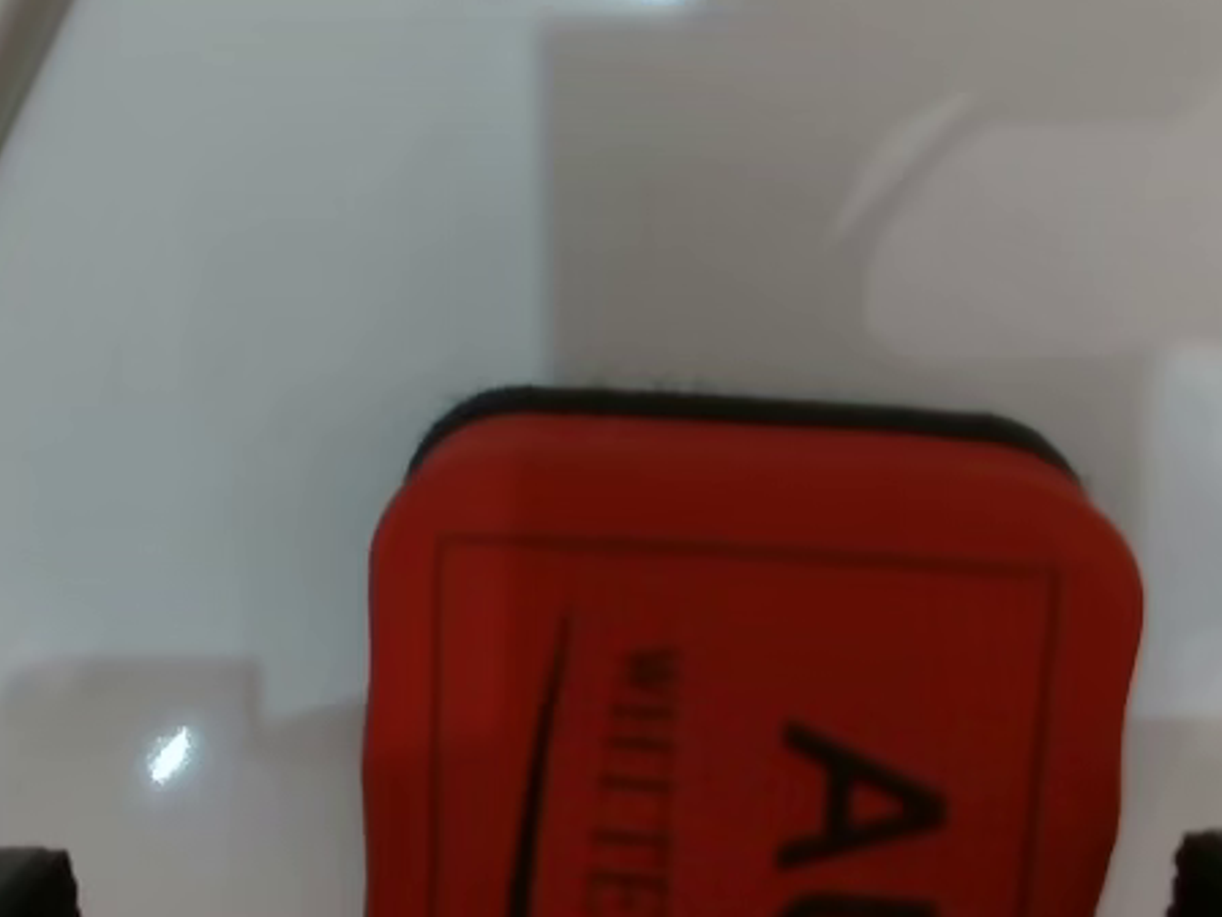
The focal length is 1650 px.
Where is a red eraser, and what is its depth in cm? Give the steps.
Position in the image: (746, 724)
Edge pixels: (366, 764), (1116, 773)
Apparent span = sqrt((1116 - 366)^2 + (773 - 764)^2) = 750 px
Physical span: about 5.4 cm
Distance from the camera = focal length * physical span / apparent span = 1650 * 5.4 / 750 = 11.9 cm
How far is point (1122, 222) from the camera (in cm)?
12.0
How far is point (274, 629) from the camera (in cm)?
13.6
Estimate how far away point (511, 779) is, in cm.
12.3
